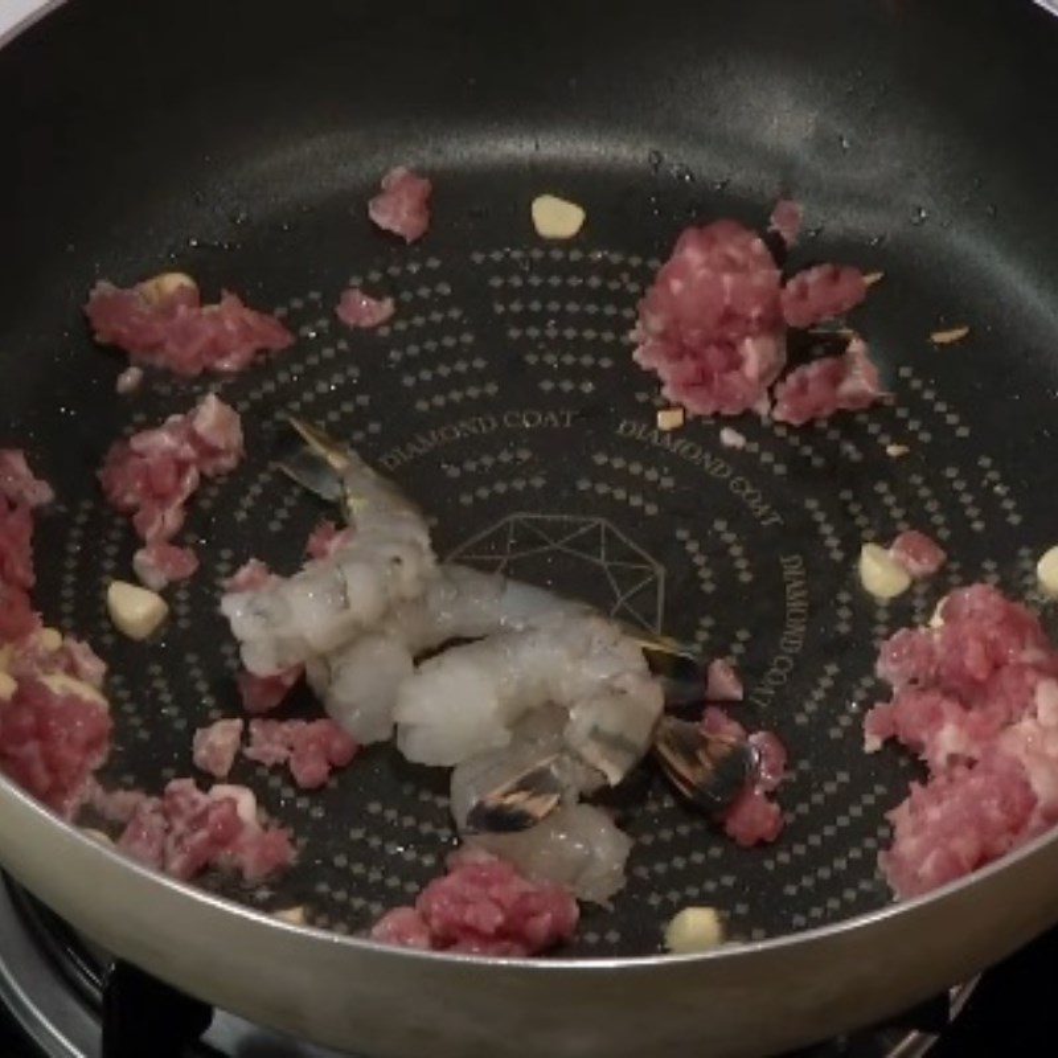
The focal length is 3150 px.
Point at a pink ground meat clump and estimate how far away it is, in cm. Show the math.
Location: (746, 324)
Opposite edges: (648, 290), (876, 374)
Apparent size = √((876 - 648)² + (374 - 290)²) = 243 px
Physical size ≈ 5.0 cm
Depth = focal length × physical size / apparent size = 3150 × 5.0 / 243 = 64.8 cm
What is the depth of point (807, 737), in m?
0.589
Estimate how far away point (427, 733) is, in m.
0.574
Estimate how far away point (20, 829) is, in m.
0.495
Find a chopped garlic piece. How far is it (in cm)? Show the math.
Location: (73, 688)
Opposite edges: (41, 676), (109, 702)
Apparent size = √((109 - 41)² + (702 - 676)²) = 73 px
Physical size ≈ 1.4 cm
Depth = focal length × physical size / apparent size = 3150 × 1.4 / 73 = 60.4 cm
